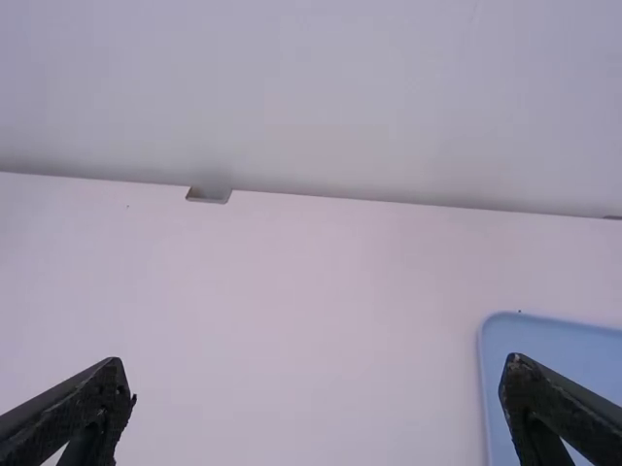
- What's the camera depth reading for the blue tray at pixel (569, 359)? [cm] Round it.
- 38 centimeters
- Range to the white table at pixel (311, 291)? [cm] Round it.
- 44 centimeters
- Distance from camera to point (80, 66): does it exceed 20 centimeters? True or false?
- true
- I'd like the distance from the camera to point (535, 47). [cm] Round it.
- 39 centimeters
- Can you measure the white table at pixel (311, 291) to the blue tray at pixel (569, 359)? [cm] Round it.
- 27 centimeters
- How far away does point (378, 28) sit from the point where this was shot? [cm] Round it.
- 40 centimeters
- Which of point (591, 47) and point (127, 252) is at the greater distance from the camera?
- point (127, 252)
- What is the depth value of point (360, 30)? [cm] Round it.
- 40 centimeters
